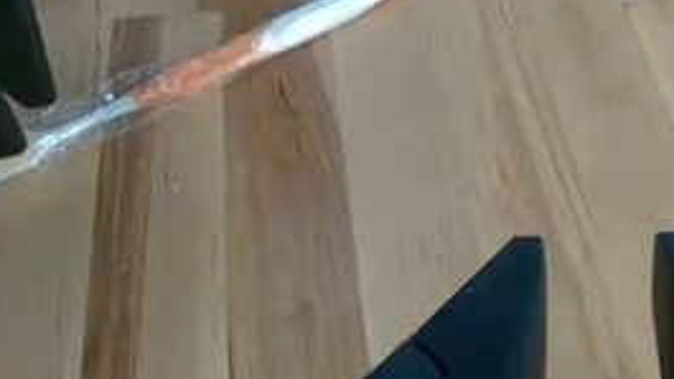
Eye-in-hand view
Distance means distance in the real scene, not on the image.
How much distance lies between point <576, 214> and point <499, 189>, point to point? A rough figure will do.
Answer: 3 centimetres
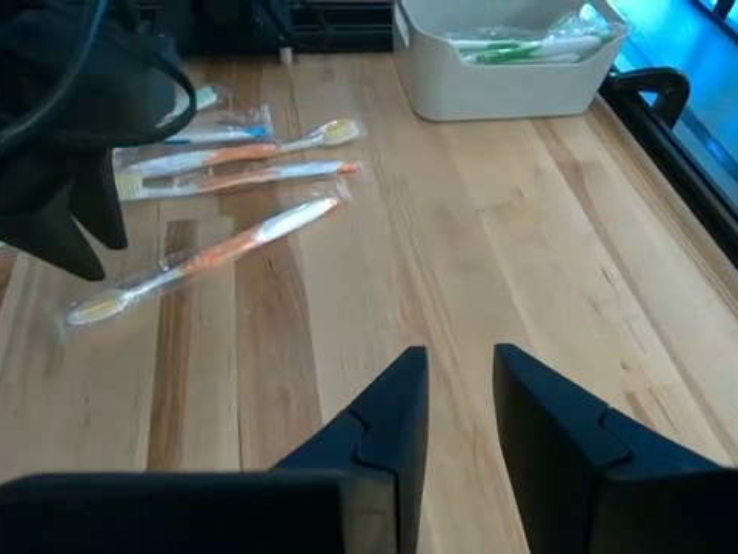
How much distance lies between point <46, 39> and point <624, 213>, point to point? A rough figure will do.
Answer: 38 centimetres
